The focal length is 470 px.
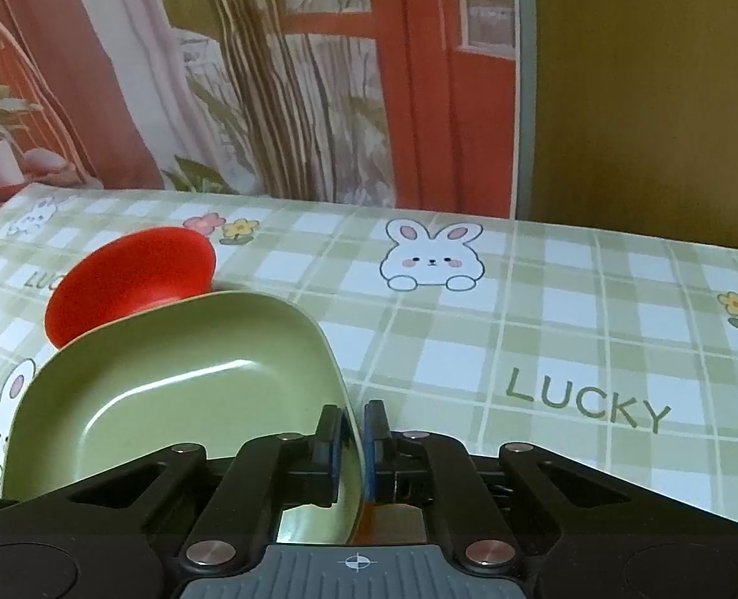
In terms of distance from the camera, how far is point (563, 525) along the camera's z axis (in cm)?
6.1

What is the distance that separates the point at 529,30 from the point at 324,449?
31.4cm

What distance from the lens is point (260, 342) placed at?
0.639 feet

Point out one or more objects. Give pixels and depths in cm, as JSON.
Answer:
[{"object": "red bowl", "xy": [133, 281], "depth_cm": 30.1}, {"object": "tan panel", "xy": [692, 81], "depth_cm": 26.6}]

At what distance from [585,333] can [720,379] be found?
0.093 metres

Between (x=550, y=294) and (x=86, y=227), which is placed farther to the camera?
(x=86, y=227)

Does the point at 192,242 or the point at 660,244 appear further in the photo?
the point at 660,244

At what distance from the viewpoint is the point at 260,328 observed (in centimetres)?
19.4

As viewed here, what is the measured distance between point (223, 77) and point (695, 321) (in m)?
0.422

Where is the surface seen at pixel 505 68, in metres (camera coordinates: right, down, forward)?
(0.100, -0.167, 0.307)

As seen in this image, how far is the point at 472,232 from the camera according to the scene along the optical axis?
1.152ft

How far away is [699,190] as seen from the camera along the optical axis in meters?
0.318

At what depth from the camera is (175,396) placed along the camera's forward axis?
188 millimetres

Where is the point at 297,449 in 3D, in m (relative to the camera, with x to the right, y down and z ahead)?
(-0.015, 0.031, 0.095)

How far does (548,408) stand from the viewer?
0.746 ft

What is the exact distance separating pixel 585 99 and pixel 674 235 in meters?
0.147

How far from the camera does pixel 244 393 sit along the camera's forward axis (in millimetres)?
185

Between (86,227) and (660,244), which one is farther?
(86,227)
